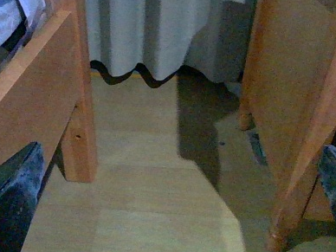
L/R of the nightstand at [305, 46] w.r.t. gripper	Right.
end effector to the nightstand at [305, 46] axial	37.0 cm.
